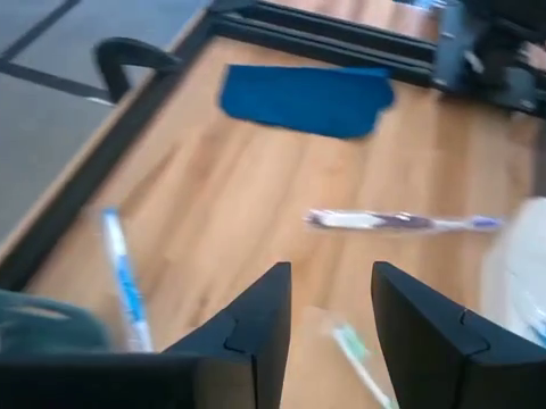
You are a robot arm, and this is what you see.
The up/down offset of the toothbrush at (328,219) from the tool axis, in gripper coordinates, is 8 centimeters down.
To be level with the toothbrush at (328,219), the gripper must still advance 24 centimeters.
